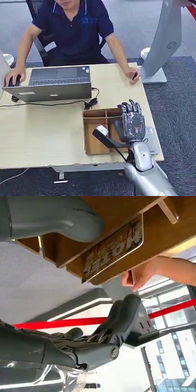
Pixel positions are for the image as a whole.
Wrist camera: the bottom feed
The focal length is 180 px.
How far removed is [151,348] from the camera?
145.29 inches

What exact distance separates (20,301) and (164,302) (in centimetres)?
301.7

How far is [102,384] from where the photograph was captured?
306.9cm

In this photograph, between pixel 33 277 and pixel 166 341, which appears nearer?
pixel 33 277

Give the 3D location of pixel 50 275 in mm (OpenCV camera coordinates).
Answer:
(-612, -247, 2307)

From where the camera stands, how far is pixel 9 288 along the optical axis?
93.85 inches

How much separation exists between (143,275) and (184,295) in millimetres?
3809

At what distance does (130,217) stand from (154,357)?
13.049 ft

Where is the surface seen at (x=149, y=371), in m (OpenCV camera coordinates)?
(1.021, 1.551, 3.483)

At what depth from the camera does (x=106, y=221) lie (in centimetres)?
12.4

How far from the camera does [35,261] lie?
6.279 ft

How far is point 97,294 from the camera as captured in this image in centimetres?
327.9

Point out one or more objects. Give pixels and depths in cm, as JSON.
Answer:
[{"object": "glossy printed card", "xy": [115, 249], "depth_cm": 11.2}]

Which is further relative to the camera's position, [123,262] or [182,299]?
[182,299]

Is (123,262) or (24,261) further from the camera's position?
(24,261)

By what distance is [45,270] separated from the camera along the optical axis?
7.082 ft

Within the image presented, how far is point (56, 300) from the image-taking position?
340.8cm

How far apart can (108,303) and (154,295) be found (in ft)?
4.444
